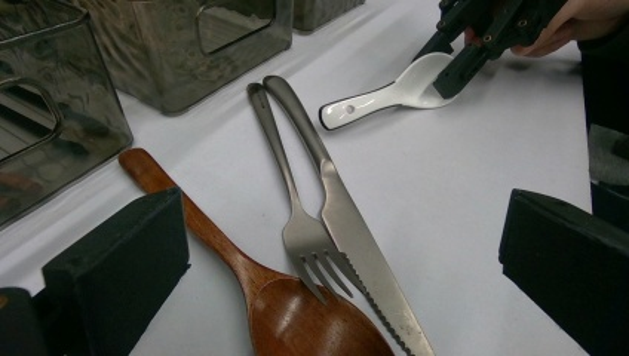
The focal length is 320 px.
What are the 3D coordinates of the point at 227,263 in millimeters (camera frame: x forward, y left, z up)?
(140, 37, -38)

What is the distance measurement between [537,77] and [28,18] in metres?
0.401

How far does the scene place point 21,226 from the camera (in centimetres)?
15.4

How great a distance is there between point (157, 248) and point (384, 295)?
0.352 ft

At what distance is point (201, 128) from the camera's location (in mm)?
216

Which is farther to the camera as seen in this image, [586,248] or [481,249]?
[481,249]

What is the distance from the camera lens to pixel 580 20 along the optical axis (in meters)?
0.263

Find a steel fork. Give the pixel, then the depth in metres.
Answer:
[287, 178], 0.185 metres

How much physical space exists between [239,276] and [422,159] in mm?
141

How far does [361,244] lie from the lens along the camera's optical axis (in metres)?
0.162

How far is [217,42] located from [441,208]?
0.183m

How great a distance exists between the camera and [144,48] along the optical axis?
0.617ft

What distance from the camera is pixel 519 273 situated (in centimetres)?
8.0

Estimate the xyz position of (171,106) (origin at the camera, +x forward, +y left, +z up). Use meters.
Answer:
(0.215, 0.095, 0.048)

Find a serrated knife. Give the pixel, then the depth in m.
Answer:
(349,223), 0.170 m

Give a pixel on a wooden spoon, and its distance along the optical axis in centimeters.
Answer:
(223, 245), 14.4 centimeters

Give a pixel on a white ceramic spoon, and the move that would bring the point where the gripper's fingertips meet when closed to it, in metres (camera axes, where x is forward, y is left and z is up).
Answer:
[386, 95], offset (0.130, -0.045, 0.068)

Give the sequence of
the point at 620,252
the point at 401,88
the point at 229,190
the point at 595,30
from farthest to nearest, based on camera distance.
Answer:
the point at 595,30 → the point at 401,88 → the point at 229,190 → the point at 620,252

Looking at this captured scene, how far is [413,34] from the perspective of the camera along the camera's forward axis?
1.169 ft

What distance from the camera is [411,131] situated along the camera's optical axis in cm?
23.4

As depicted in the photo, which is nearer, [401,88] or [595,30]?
[401,88]
